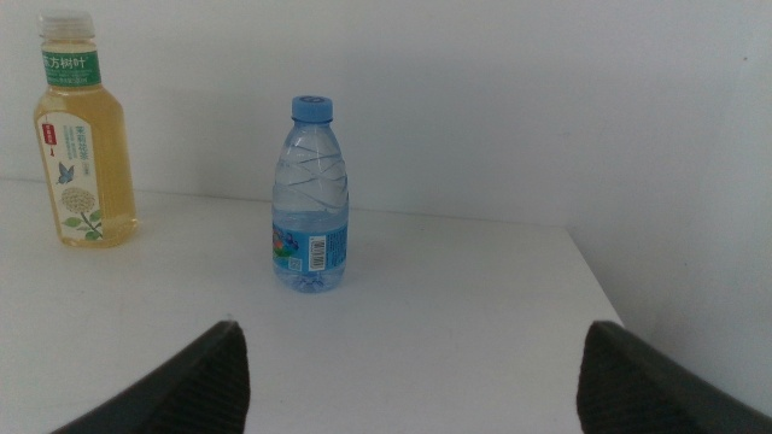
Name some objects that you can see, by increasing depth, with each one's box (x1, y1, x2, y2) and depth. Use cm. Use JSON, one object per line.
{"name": "blue water bottle", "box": [273, 95, 349, 293], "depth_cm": 44.3}
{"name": "yellow tea bottle", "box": [34, 11, 138, 247], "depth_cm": 46.2}

